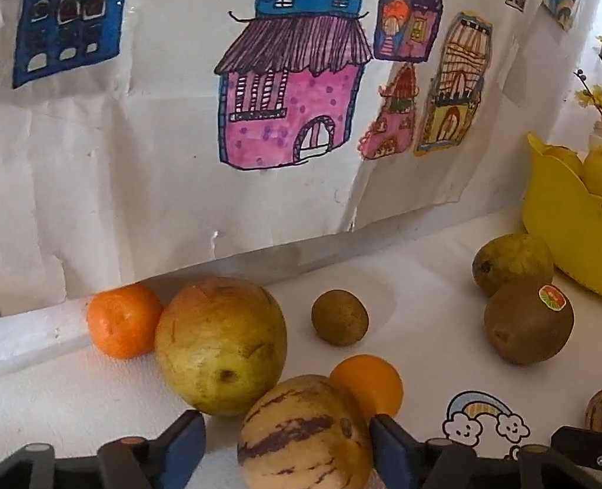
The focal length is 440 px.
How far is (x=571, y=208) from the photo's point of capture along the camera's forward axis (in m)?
0.333

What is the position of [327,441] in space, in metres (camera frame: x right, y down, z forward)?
(0.008, 0.057, 0.119)

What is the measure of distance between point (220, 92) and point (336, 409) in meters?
0.122

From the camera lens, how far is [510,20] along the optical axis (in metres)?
0.272

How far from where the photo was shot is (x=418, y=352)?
229 mm

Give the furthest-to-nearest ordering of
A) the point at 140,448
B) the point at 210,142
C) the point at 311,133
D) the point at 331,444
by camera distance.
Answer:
the point at 311,133, the point at 210,142, the point at 331,444, the point at 140,448

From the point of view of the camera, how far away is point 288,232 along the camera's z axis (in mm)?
217

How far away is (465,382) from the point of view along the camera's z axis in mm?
217

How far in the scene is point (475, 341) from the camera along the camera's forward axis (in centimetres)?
25.0

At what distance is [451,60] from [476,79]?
0.153ft

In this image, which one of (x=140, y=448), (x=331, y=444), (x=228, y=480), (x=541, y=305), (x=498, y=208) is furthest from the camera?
(x=498, y=208)

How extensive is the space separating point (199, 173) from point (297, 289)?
102 millimetres

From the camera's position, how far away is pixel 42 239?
124mm

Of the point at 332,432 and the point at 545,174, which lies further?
the point at 545,174

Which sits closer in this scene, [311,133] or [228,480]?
[228,480]

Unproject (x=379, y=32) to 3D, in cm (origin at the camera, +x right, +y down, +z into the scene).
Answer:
(3.8, -10.4, 19.2)

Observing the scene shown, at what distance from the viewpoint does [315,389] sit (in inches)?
5.27

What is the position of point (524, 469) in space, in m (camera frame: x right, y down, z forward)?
(0.049, 0.046, 0.076)

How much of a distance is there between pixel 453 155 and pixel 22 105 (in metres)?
0.283

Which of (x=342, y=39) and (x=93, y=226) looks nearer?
(x=93, y=226)

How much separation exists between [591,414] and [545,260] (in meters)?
0.117

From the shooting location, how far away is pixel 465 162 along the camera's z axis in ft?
1.118

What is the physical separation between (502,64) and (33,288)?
336mm
